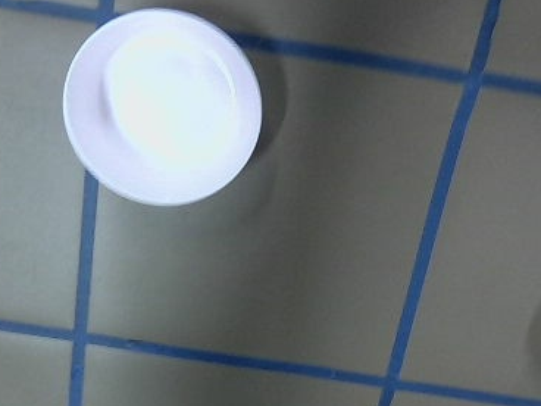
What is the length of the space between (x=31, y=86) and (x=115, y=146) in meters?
0.069

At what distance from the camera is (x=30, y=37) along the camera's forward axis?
446mm

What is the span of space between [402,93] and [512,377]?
0.236 metres

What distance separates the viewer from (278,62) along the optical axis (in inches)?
17.80

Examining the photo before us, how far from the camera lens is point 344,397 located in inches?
20.70

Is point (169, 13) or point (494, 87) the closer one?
point (169, 13)

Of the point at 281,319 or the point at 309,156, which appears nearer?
the point at 309,156

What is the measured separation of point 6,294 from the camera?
498mm

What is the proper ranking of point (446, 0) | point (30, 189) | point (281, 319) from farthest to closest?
1. point (281, 319)
2. point (30, 189)
3. point (446, 0)

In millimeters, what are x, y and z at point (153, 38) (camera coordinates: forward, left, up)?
(436, 74, 103)

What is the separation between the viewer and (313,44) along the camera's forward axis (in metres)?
0.450

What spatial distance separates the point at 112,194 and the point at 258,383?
183 mm

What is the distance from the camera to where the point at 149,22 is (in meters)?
0.411

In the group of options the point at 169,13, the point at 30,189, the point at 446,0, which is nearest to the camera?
the point at 169,13

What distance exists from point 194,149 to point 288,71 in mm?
81

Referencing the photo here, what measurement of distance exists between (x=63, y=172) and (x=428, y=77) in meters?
0.254

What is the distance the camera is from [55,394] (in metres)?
0.523

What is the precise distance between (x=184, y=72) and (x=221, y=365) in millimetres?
221

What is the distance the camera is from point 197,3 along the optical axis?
44.2 centimetres

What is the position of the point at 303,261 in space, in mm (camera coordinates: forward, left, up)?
(492, -24, -42)

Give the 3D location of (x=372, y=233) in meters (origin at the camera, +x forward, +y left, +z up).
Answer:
(0.487, -0.072, -0.022)

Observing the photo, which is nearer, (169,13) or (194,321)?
(169,13)

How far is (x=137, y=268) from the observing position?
493 mm
